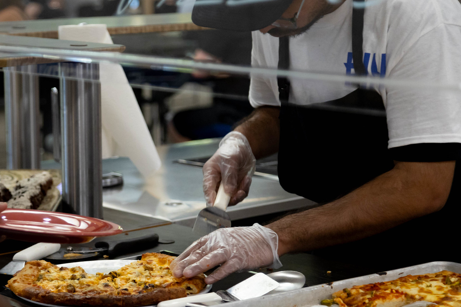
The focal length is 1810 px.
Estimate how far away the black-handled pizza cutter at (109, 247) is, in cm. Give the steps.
Edges: (46, 256), (158, 242)
Actual size across the view ≈ 18.6 cm
Apparent size = √((158 − 46)² + (256 − 242)²) = 113 px
Depth = focal length × actual size / apparent size = 1810 × 18.6 / 113 = 297.9 cm
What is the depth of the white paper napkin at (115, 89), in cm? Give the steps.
Edges: (83, 23), (144, 175)
Actual size across the view ≈ 30.7 cm
Apparent size = √((144 − 83)² + (175 − 23)²) = 164 px
Depth = focal length × actual size / apparent size = 1810 × 30.7 / 164 = 338.8 cm
